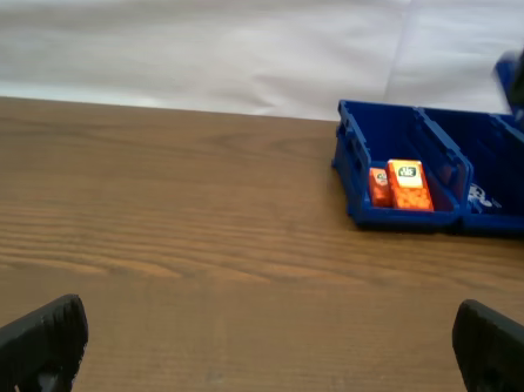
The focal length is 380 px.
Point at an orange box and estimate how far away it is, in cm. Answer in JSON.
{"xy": [409, 188], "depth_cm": 38.5}
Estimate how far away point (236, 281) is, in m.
0.32
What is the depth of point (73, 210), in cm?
37.3
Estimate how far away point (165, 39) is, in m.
0.54
